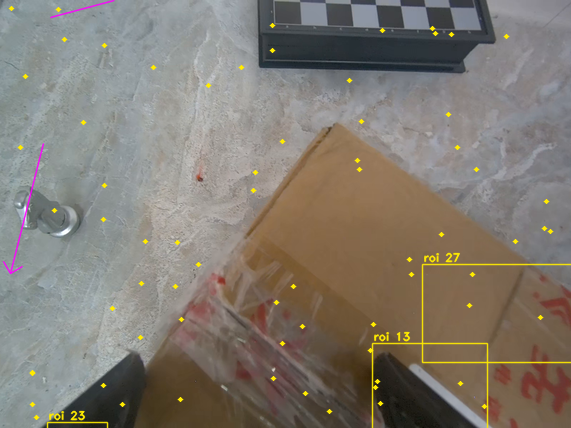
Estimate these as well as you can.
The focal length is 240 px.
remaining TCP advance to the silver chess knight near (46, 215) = 13 centimeters
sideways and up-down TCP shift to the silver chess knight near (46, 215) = 18 centimeters left; 1 centimeter up
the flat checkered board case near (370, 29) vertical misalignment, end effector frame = 15 centimeters up
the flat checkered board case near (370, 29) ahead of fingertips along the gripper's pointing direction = 24 centimeters
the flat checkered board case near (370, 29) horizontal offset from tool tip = 12 centimeters right
